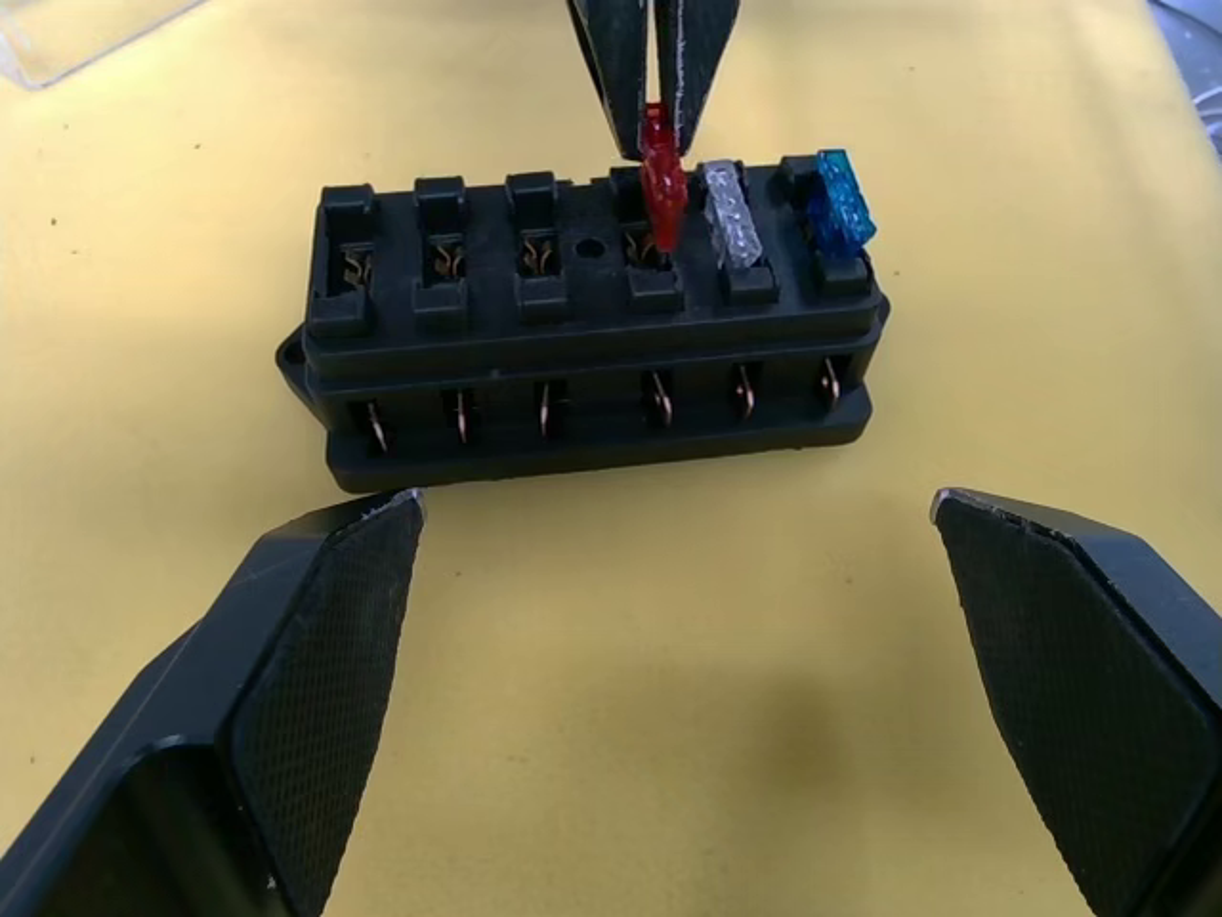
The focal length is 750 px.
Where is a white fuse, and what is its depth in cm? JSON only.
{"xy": [724, 214], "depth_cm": 12.3}
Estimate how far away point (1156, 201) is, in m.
0.18
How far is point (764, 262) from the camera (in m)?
0.12
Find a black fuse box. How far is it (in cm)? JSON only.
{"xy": [581, 335], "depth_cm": 11.6}
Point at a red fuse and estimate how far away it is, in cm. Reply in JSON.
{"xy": [663, 184], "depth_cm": 11.6}
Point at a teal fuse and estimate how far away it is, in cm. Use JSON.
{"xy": [837, 203], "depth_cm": 11.9}
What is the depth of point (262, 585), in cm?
6.7
